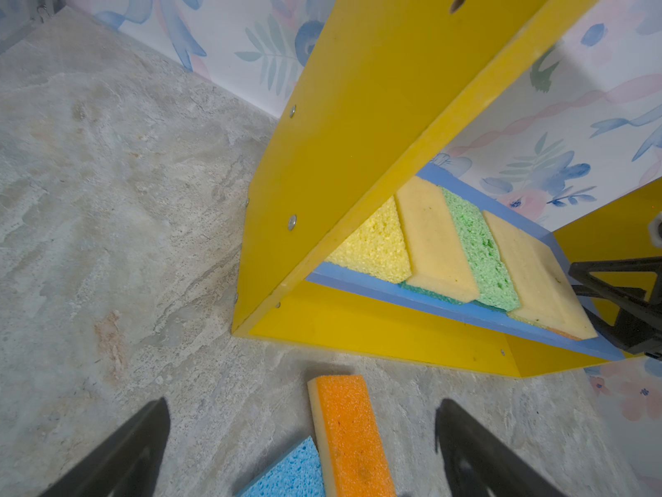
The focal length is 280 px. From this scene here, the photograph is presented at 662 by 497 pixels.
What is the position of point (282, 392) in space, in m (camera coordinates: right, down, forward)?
(-0.050, 0.135, 0.272)

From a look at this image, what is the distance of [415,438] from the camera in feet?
1.106

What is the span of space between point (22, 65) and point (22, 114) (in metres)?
0.072

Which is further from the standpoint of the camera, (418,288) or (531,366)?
(531,366)

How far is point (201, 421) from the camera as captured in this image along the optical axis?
22.1cm

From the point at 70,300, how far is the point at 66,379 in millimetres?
60

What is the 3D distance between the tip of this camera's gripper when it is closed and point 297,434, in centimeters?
20.5

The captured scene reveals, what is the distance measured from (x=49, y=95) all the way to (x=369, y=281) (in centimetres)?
39.0

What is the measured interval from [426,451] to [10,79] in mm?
603

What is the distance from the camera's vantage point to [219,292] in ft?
0.930

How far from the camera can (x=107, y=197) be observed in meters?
0.263

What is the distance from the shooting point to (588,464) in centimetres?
51.5

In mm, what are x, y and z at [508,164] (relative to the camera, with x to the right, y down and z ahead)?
(374, -167, 646)

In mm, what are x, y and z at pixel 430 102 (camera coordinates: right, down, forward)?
(35, -50, 107)

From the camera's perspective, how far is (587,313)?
0.373m

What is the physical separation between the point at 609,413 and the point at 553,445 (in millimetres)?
335

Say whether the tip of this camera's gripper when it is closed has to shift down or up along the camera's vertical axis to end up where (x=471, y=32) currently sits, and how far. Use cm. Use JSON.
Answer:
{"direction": "up", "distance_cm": 12.0}

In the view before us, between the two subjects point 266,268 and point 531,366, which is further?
point 531,366

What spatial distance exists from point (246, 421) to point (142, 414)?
19.4 cm

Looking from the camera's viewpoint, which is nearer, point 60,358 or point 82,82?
point 60,358

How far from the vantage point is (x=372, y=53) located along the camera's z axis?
15.6cm

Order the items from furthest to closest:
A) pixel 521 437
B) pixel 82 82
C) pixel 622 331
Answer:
1. pixel 521 437
2. pixel 622 331
3. pixel 82 82

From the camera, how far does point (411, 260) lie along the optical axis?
215mm

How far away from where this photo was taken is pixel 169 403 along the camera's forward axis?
0.214m

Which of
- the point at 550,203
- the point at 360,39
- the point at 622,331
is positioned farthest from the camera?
the point at 550,203

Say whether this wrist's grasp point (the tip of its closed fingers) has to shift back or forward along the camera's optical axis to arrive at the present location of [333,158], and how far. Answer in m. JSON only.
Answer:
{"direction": "forward", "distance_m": 0.073}

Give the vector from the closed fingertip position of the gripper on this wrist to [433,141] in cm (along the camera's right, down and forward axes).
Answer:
(4.9, -9.0, 1.7)
